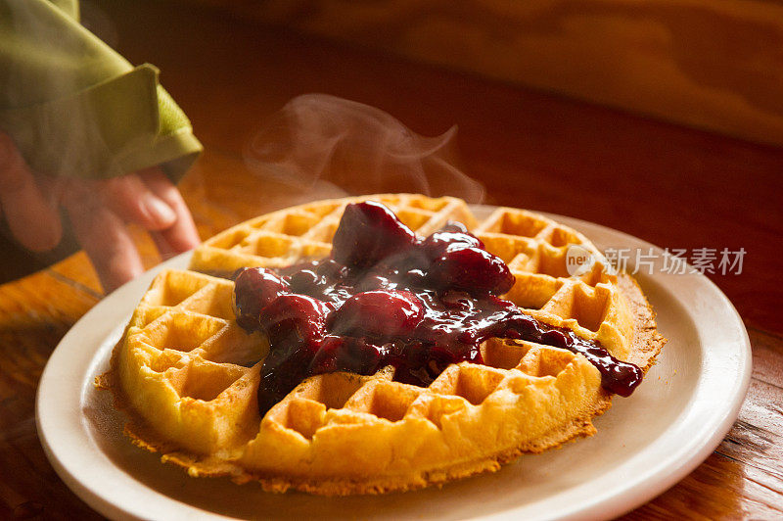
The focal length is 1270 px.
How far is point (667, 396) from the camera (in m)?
0.401
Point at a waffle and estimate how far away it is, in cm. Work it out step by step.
Pixel: (376, 410)
Opposite edges: (98, 383), (662, 340)
Apparent span = sqrt((662 - 98)^2 + (383 - 340)^2) = 566 px
Physical span ≈ 17.4 cm
Depth = focal length * physical span / apparent span = 1270 * 17.4 / 566 = 39.0 cm
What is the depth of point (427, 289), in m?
0.417
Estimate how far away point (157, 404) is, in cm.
39.3
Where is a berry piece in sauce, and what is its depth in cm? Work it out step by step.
Pixel: (378, 314)
Opposite edges: (329, 320), (423, 308)
Apparent span = sqrt((423 - 329)^2 + (320 - 308)^2) = 95 px
Physical span ≈ 2.9 cm
Depth = focal length * physical span / apparent span = 1270 * 2.9 / 95 = 38.8 cm
